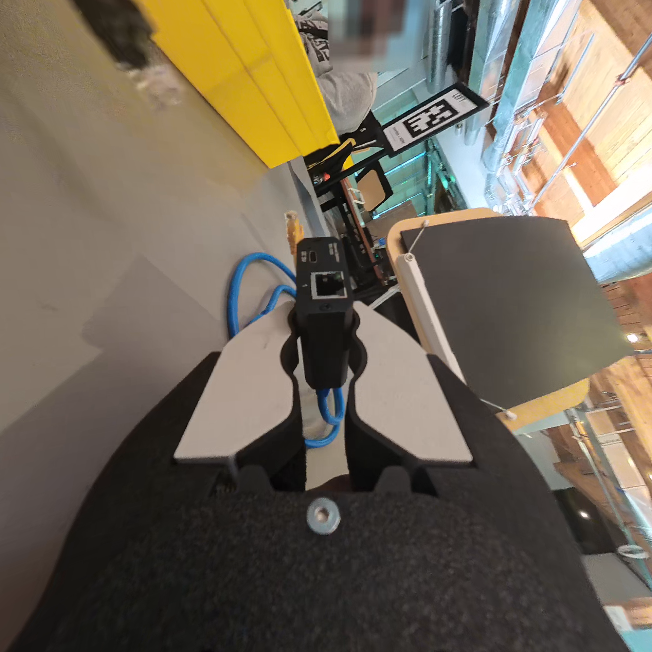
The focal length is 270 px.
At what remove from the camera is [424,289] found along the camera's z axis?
1.255 ft

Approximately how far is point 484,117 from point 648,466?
584.5cm

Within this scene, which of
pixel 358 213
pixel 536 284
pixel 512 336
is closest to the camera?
pixel 512 336

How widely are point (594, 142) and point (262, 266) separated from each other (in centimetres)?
494.2

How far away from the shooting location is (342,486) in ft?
0.51

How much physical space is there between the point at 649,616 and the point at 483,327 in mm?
6202

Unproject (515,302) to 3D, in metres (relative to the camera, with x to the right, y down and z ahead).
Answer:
(0.296, -0.037, 0.426)

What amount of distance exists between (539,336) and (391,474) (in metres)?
0.47

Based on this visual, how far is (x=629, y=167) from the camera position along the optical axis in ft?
9.71

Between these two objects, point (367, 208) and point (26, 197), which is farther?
point (367, 208)

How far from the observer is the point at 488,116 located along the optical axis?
4.37 meters

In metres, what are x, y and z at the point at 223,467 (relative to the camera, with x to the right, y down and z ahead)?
(-0.023, 0.032, 0.061)

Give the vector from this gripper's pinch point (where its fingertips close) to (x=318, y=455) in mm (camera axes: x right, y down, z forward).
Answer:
(-5, 114, 77)

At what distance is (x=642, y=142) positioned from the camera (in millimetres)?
2730

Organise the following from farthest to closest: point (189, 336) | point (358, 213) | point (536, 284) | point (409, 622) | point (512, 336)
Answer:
point (358, 213) → point (536, 284) → point (512, 336) → point (189, 336) → point (409, 622)

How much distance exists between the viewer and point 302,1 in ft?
12.28

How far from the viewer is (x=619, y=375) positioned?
3978mm

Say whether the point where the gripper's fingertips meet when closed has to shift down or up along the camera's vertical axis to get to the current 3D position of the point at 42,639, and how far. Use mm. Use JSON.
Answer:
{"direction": "down", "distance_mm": 55}

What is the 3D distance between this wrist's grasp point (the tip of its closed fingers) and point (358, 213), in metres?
2.72

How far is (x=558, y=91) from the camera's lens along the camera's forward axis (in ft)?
11.42

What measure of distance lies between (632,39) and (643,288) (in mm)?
2321

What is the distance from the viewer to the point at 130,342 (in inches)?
4.39

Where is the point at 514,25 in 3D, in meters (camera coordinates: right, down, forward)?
(2.303, -3.665, 3.334)

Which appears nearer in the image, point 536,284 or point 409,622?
point 409,622

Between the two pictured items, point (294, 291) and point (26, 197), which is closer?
point (26, 197)

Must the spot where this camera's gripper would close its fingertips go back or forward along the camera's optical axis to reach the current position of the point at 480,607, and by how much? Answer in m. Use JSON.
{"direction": "back", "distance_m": 0.104}

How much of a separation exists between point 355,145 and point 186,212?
1.29 meters
